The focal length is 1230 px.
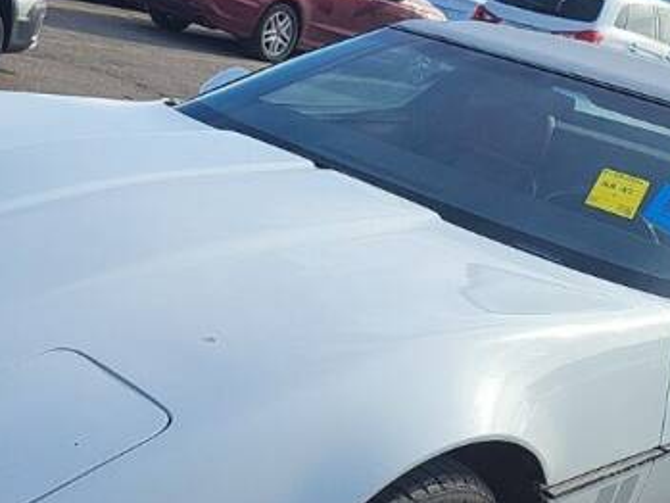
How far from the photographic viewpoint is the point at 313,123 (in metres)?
3.46

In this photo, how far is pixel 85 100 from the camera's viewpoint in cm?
354

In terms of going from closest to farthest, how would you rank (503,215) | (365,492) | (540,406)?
(365,492) → (540,406) → (503,215)

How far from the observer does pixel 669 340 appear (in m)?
2.86

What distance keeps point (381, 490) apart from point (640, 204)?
142cm

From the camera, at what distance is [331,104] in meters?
3.57

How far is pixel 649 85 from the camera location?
355 centimetres

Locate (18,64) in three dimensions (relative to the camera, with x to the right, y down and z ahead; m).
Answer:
(-2.30, -1.36, 8.88)

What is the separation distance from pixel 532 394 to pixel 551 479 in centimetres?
21

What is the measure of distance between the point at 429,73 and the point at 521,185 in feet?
2.01

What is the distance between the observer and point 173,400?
1.95 metres

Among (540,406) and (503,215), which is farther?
(503,215)

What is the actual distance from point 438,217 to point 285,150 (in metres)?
0.50

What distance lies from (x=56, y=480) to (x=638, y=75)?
2.40 m

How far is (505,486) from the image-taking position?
254 cm

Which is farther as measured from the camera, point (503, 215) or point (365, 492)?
point (503, 215)

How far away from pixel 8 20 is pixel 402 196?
521cm

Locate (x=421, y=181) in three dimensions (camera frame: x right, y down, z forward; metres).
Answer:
(0.22, -0.18, 3.21)

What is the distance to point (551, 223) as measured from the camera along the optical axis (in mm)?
3112

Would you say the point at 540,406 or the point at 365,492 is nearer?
the point at 365,492

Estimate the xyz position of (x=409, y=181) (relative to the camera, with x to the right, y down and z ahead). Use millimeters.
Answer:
(187, -176, 3201)

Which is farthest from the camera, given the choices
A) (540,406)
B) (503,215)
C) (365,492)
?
(503,215)

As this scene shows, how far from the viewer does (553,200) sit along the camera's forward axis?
318cm
